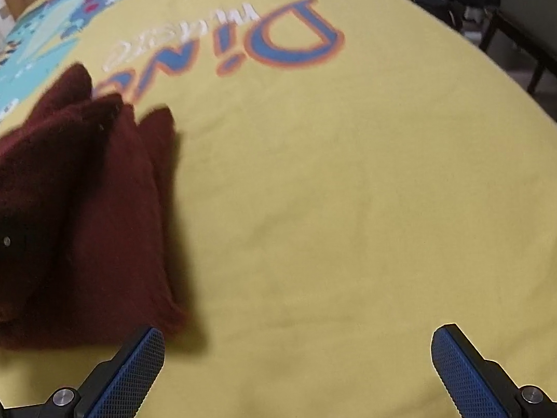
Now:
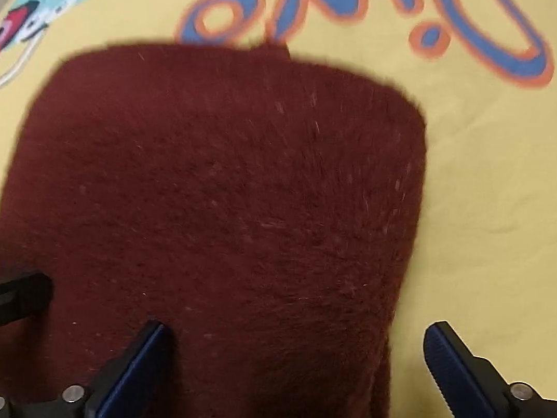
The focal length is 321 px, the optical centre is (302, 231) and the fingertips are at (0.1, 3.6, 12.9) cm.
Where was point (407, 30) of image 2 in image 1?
[217, 65]
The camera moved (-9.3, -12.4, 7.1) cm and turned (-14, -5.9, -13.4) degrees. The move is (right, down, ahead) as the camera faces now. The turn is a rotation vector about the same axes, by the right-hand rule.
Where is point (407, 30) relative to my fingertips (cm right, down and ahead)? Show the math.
Match in image 1: (217, 65)
Lens distortion: too large to triangulate
Depth by eye: about 20.5 cm
Right of the camera: about 8.2 cm
Down from the camera: about -15.7 cm
From the fingertips = (right, down, depth) - fingertips = (8.2, -15.7, 20.5) - (0.1, 3.6, 12.9) = (8.1, -19.3, 7.6) cm
Between the fingers? no
